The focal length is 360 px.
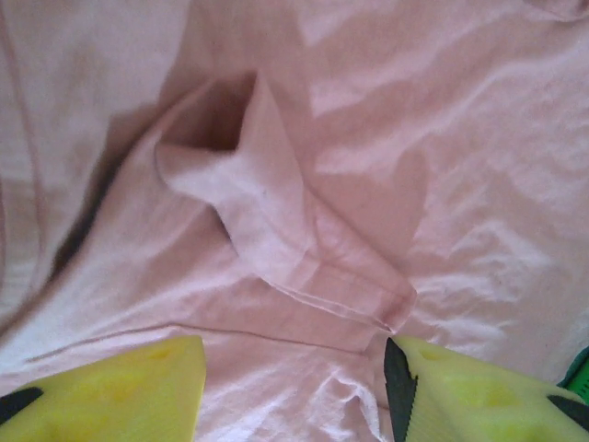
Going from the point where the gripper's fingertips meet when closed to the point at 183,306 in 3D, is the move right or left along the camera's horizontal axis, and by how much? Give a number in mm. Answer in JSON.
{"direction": "left", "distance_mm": 56}

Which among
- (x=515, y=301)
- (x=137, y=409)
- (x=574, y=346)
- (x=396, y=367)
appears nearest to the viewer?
(x=137, y=409)

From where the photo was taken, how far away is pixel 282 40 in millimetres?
155

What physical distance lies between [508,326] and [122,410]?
382 mm

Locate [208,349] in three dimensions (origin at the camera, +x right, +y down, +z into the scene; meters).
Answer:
(-0.045, 0.070, 0.197)

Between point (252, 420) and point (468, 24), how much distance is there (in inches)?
10.26

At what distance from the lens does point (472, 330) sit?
323 millimetres

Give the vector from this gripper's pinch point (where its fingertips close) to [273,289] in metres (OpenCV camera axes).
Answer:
(-0.010, 0.004, 0.114)

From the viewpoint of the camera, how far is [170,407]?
0.241 ft

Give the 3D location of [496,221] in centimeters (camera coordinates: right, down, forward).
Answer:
(15.7, 0.0, 27.3)

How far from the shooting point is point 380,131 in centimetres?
19.6

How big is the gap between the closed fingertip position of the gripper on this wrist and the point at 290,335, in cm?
13.9

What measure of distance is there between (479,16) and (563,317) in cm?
35.8

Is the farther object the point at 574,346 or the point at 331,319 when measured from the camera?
the point at 574,346

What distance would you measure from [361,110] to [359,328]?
147 mm

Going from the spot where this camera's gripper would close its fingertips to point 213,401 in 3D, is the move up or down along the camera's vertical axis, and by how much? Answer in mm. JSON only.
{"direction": "down", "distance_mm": 66}

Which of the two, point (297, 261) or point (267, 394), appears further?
point (267, 394)

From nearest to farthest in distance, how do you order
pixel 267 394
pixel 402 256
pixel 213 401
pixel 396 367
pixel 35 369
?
pixel 396 367, pixel 35 369, pixel 213 401, pixel 267 394, pixel 402 256

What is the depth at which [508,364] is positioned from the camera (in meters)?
0.38

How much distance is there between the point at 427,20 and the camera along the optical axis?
0.18 meters

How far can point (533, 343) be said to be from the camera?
39.1cm

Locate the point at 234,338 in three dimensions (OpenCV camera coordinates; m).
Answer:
(-0.032, 0.066, 0.205)

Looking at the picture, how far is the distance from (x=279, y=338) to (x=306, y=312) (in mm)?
23

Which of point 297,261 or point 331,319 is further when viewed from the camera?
point 331,319

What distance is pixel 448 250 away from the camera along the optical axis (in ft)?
0.86

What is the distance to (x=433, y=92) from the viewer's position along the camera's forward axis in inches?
7.90

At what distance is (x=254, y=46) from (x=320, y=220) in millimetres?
94
